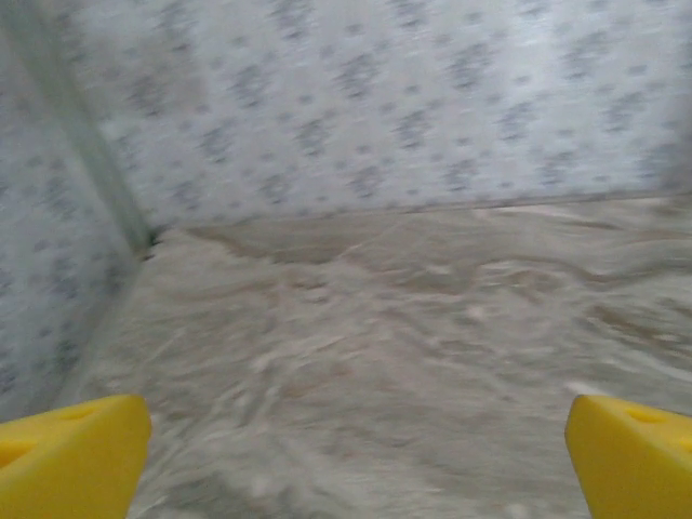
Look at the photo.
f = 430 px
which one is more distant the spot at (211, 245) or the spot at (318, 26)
The spot at (211, 245).
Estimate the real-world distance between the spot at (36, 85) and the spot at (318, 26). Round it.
12 inches.
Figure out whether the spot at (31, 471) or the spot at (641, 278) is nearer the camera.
The spot at (31, 471).
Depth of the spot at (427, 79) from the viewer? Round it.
18 inches.
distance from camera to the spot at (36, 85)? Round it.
17 inches.
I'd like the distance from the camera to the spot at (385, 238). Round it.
20 inches.
